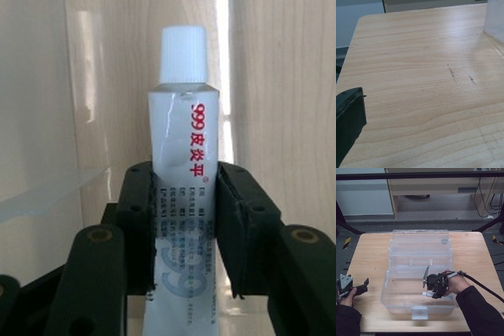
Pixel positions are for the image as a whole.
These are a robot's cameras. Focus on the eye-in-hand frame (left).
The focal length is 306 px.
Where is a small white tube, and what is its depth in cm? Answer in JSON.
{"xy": [182, 168], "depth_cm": 9.1}
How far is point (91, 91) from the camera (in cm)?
16.7
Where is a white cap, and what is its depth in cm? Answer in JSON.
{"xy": [182, 52], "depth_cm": 9.0}
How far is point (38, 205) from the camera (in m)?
0.176
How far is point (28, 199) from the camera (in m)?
0.175
